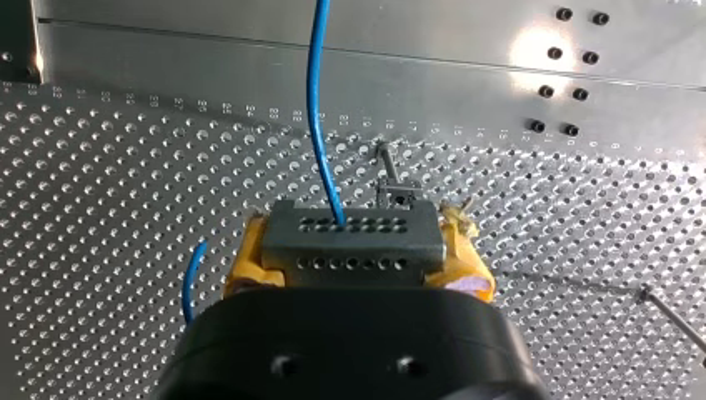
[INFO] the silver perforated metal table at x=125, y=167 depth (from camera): 44cm.
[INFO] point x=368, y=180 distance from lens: 45cm.
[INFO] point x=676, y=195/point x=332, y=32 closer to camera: Point x=332, y=32.
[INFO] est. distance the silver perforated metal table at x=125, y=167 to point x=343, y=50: 22cm.
